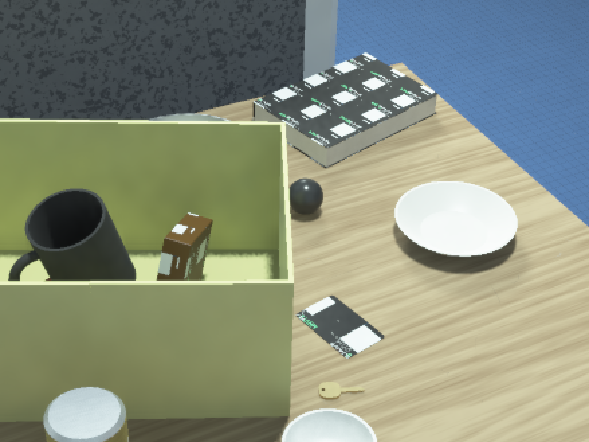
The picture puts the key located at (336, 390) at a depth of 114.9 cm.
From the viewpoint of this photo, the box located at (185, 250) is 117.6 cm away.
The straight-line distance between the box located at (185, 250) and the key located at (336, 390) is 20.6 cm.
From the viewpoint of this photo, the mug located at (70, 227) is 113.0 cm away.
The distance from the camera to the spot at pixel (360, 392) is 115.1 cm.
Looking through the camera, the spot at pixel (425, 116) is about 155.9 cm away.
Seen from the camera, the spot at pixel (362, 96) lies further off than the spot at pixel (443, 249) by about 21.1 cm.
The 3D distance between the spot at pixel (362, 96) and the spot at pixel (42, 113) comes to 54.4 cm.
